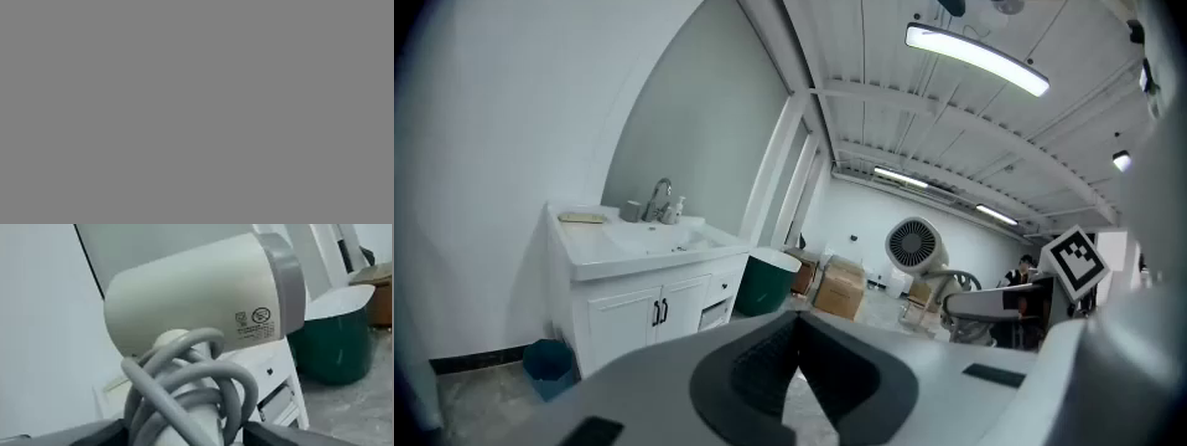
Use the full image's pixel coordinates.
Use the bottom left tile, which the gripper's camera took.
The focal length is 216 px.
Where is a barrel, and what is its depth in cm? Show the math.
Pixel: (204, 304)
Edges: (107, 325), (302, 276)
Apparent size = sqrt((302 - 107)^2 + (325 - 276)^2) = 201 px
Real size ≈ 11.0 cm
Depth = focal length * real size / apparent size = 216 * 11.0 / 201 = 11.8 cm
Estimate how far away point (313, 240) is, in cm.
246.1
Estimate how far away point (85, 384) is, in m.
1.125
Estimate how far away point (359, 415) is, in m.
1.100
